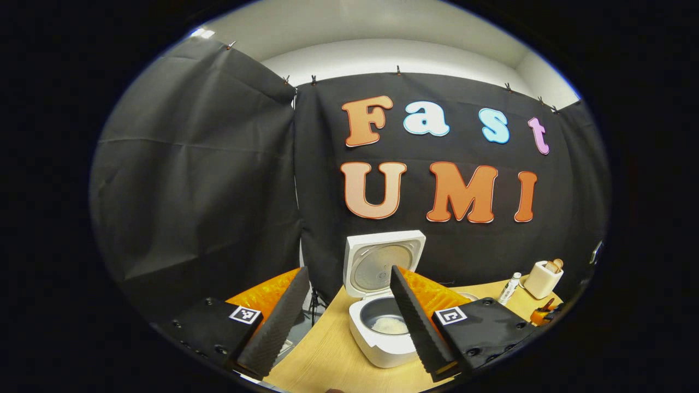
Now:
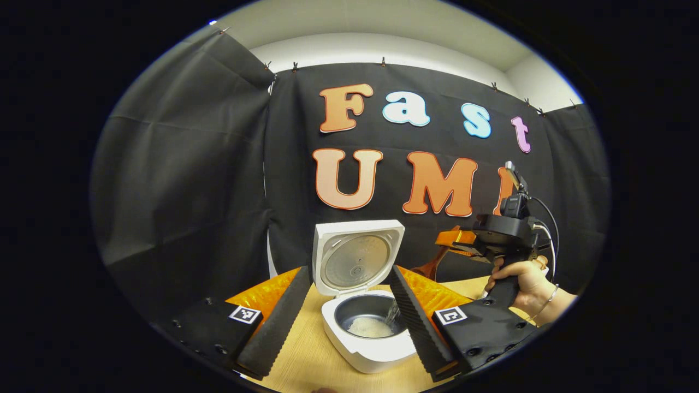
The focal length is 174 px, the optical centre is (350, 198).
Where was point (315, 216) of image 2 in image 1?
[345, 226]
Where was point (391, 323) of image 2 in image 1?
[405, 323]
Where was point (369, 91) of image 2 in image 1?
[389, 103]
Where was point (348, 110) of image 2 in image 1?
[371, 123]
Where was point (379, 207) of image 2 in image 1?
[405, 216]
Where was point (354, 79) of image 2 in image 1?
[373, 91]
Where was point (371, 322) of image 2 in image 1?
[392, 322]
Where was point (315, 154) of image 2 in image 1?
[343, 167]
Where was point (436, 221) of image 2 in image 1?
[458, 228]
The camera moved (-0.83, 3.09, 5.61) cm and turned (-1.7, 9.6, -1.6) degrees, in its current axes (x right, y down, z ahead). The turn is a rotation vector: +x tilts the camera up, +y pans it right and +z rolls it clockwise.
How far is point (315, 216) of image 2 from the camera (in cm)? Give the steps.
In image 1: (345, 226)
Lens distortion: small
Corrected for the turn = (345, 226) rotated by (1.7, -9.6, 1.6) degrees = (315, 221)
Disparity in y = 221 - 216 = 5 px, too small to triangulate
Estimated depth ≈ 84.7 cm
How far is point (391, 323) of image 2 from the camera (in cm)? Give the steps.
In image 1: (405, 323)
Lens distortion: too large to triangulate
Estimated depth ≈ 40.1 cm
